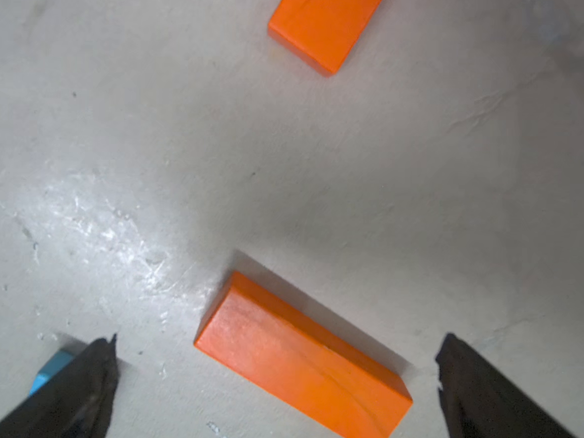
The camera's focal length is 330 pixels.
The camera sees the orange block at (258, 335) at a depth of 5.2 inches.
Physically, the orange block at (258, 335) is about 3.6 inches in length.
